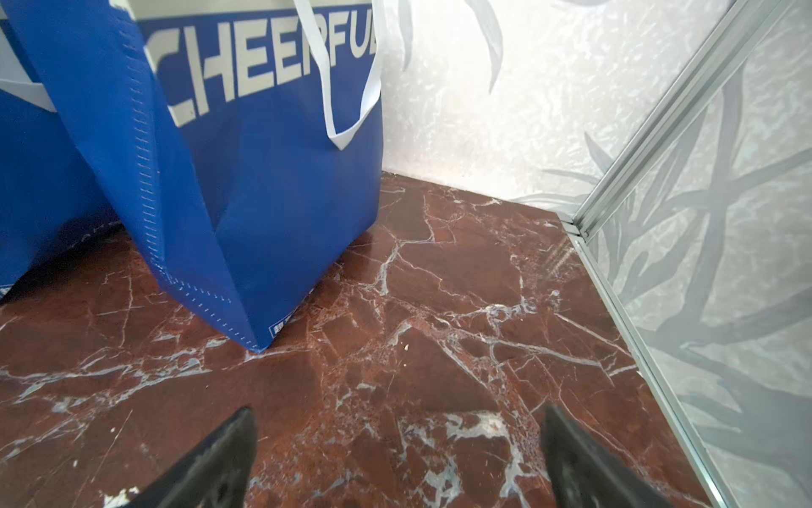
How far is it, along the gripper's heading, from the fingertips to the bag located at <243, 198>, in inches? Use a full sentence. The fingertips would come level with the bag located at <243, 198> after a forward move of 3.3in.
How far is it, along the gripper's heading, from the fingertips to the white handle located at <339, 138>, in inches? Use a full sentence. The fingertips would come level with the white handle located at <339, 138> after a forward move of 6.1in.
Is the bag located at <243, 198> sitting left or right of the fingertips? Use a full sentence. Relative to my fingers, the bag located at <243, 198> is on my left.
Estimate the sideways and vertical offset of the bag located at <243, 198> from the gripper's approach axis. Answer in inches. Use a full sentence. The alignment correction needed for the bag located at <243, 198> in the gripper frame is 3.2in left and 1.8in up.
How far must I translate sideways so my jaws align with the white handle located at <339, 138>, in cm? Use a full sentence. Relative to the jaws, the side-to-side position of the white handle located at <339, 138> is 4.3cm left.
